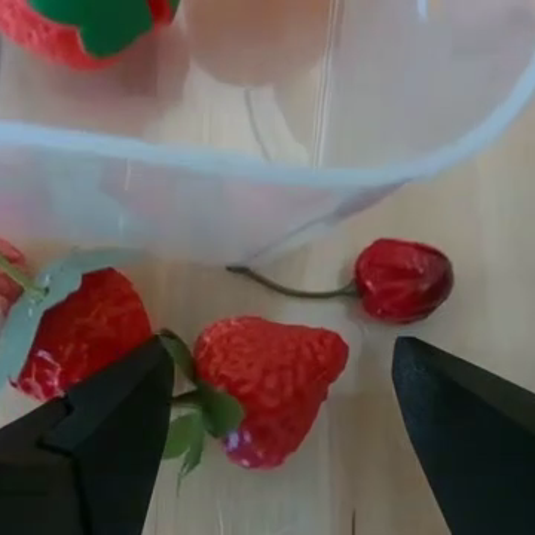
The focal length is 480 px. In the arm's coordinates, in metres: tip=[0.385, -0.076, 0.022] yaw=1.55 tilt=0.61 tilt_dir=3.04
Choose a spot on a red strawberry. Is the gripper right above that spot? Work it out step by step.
Red strawberry: at (268, 378)
Where the gripper would land: (286, 356)
Offset right in the picture ≈ -0.005 m
Offset up in the picture ≈ -0.006 m
Picture right, in the arm's axes = (cos(yaw), sin(yaw)) = (cos(1.55), sin(1.55)) = (0.021, 1.000)
Picture up, in the arm's axes = (-sin(yaw), cos(yaw)) = (-1.000, 0.021)
Move = offset right × picture right + offset up × picture up = -0.005 × (0.021, 1.000) + (-0.006) × (-1.000, 0.021) = (0.006, -0.005) m
New position = tip + move = (0.385, -0.076) + (0.006, -0.005) = (0.391, -0.081) m
Length of the move = √(0.006² + (-0.005)²) = 0.008 m
Lined up (within 0.02 m)? 0.008 < 0.02, so yes
